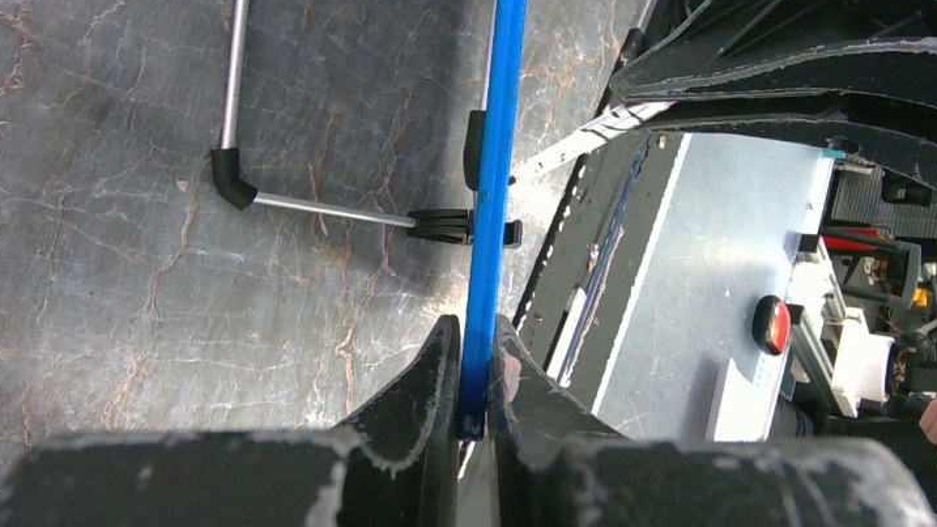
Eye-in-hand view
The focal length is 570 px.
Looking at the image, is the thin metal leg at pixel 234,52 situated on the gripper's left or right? Left
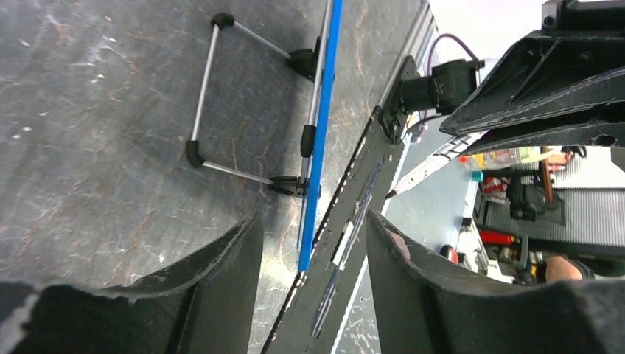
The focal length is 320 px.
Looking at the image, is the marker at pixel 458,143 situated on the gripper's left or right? Right
